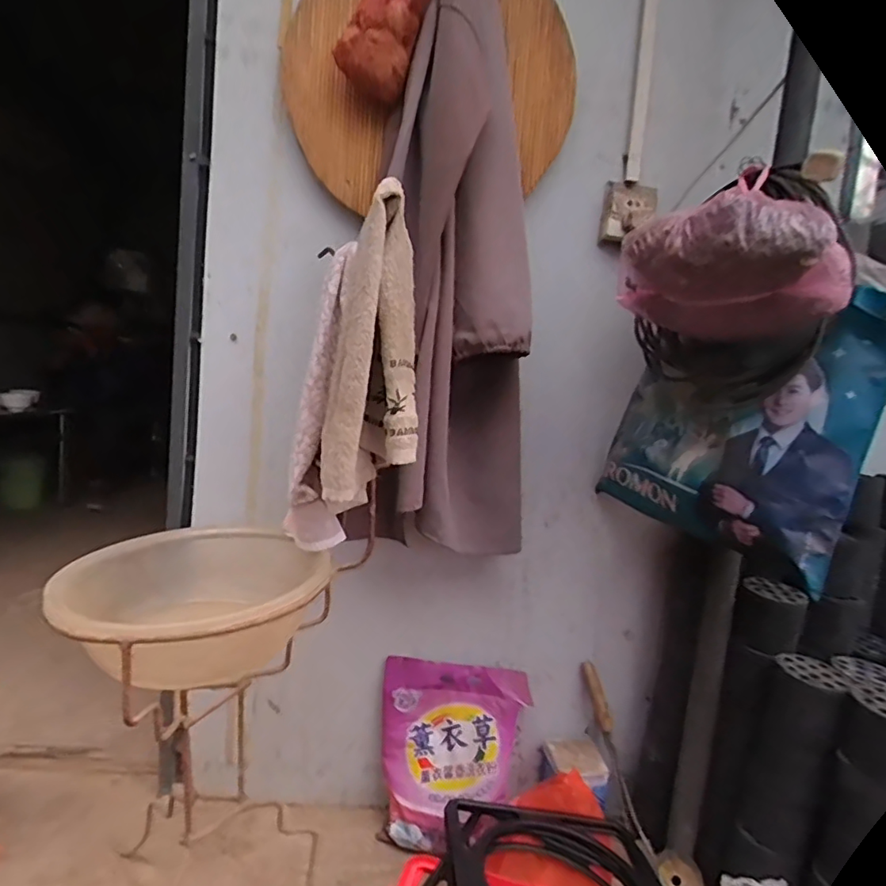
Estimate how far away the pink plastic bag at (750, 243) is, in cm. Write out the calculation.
Opposite edges: (620, 258), (851, 258)
Physical size ≈ 30.5 cm
Apparent size = 851 - 620 = 231 px
Focal length ≈ 540 px
Distance from the camera = focal length × physical size / apparent size = 540 × 30.5 / 231 = 71.3 cm
